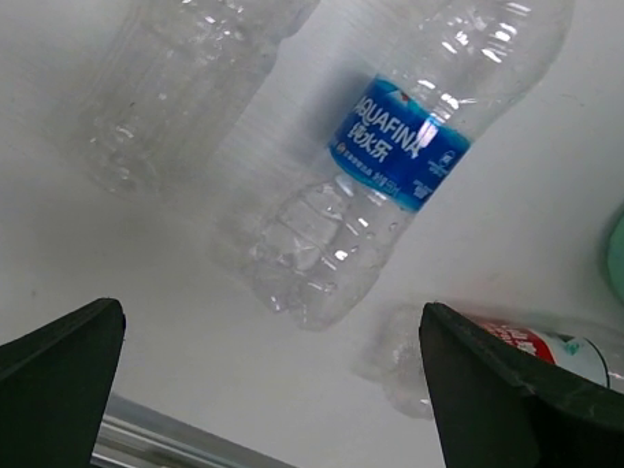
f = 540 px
Q: The spot at pixel (x=117, y=65) and the spot at pixel (x=468, y=192): which is further from the camera? Answer in JSON.
A: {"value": "spot at pixel (x=468, y=192)"}
Q: Let me know the depth of the spot at pixel (x=289, y=427). Report lengths in mm. A rough figure will do. Answer in JSON.
A: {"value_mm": 378}
Q: how far apart the spot at pixel (x=289, y=427) and the spot at pixel (x=468, y=192)
Report lengths in mm. A rough figure will do. Answer in JSON.
A: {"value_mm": 203}
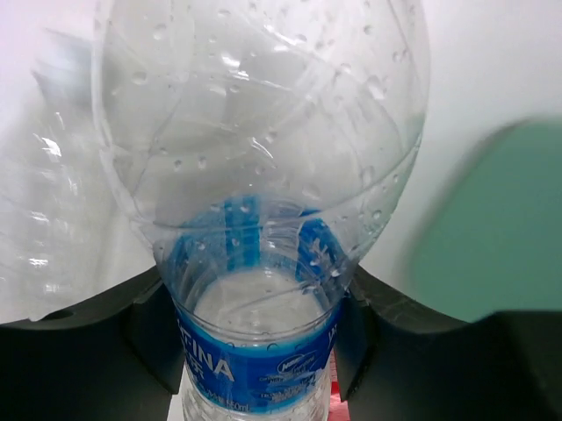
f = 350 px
Q: The spot at pixel (x=117, y=30) and the spot at pixel (x=367, y=317): which is further from the camera? Answer in JSON.
A: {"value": "spot at pixel (x=117, y=30)"}
Q: Let me know the depth of the spot at pixel (x=414, y=14). Report lengths in mm. A rough figure will do. Answer in JSON.
A: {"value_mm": 212}
Q: how far apart the spot at pixel (x=181, y=56) and the spot at pixel (x=117, y=30)
Report lengths in mm. A rough figure will do. Answer in JSON.
A: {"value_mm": 40}
